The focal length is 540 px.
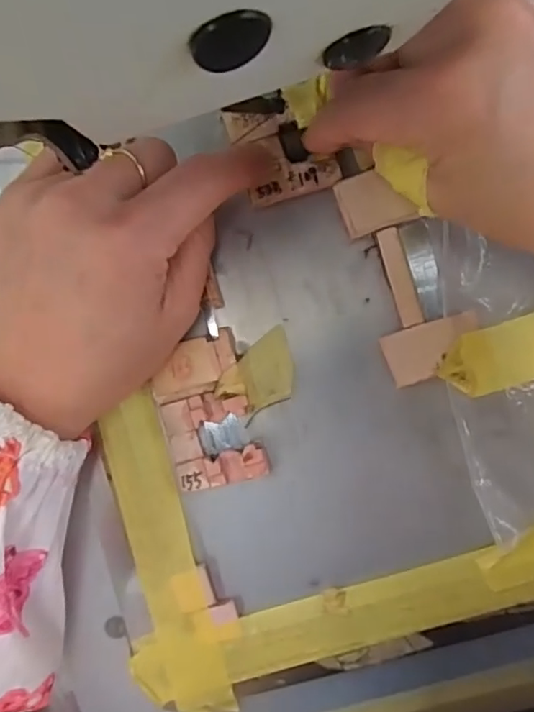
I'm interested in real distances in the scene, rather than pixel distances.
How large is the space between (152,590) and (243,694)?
0.056 meters

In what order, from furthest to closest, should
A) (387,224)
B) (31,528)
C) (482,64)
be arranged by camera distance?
(387,224)
(31,528)
(482,64)

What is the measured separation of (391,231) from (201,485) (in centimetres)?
12.5

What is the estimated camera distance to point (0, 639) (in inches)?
6.60

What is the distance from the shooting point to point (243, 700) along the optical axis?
0.726ft

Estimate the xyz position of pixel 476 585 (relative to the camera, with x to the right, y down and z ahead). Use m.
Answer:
(0.082, 0.089, 0.212)

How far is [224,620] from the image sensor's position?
0.720 feet

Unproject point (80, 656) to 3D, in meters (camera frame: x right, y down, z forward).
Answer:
(-0.077, 0.124, 0.225)

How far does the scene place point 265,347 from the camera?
21.8 centimetres

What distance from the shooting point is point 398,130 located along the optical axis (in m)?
0.158

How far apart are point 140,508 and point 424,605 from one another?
118 millimetres

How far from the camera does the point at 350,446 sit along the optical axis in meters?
0.219

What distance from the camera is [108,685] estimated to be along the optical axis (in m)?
0.225

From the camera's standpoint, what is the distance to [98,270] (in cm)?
16.5

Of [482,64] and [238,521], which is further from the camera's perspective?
[238,521]

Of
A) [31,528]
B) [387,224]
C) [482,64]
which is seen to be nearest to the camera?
[482,64]

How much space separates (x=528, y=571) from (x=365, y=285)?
0.418 ft

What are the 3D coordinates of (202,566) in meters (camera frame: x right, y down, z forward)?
(-0.026, 0.086, 0.222)

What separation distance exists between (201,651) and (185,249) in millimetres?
160

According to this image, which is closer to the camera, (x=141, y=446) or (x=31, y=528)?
(x=31, y=528)

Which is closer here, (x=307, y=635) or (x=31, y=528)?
(x=31, y=528)

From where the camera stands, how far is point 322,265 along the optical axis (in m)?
0.219

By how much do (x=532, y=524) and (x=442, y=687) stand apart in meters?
0.076
